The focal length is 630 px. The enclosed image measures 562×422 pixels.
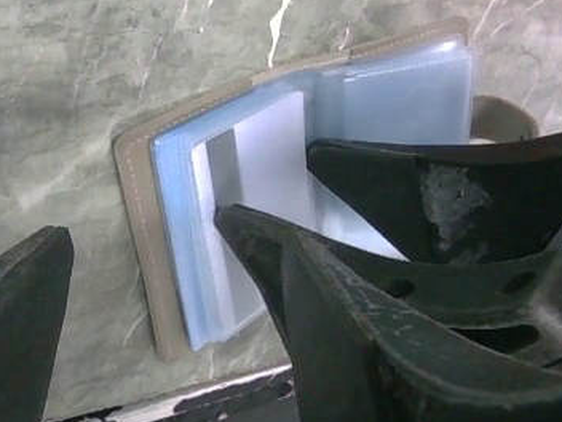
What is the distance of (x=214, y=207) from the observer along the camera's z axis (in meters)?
0.222

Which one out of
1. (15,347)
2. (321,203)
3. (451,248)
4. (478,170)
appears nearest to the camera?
(15,347)

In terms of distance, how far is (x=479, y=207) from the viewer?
215 millimetres

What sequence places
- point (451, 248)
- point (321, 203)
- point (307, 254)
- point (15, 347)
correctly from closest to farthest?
point (15, 347) → point (307, 254) → point (451, 248) → point (321, 203)

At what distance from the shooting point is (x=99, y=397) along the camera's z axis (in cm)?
24.2

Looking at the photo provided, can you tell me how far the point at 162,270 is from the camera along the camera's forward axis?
235mm

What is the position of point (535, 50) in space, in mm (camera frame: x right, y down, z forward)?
(135, -86, 348)

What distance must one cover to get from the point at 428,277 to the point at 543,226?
0.197 feet

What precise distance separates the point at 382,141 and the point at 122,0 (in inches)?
4.75

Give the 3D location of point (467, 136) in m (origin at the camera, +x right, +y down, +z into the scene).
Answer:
(0.075, -0.031, 0.266)

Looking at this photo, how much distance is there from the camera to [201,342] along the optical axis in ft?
0.829

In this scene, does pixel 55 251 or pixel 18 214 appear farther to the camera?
pixel 18 214

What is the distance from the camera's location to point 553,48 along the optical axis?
14.16 inches

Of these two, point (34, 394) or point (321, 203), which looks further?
point (321, 203)

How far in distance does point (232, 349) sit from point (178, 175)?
10.7cm

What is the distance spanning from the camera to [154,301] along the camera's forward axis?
23.9 cm

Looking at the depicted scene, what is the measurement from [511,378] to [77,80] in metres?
0.148

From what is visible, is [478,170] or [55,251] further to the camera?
[478,170]

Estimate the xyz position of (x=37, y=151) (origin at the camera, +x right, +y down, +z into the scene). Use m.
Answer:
(-0.074, -0.018, 0.181)

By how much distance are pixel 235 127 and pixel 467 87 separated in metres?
0.099

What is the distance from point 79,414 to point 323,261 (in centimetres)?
15.3

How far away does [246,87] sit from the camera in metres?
0.225

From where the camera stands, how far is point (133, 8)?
0.599 feet
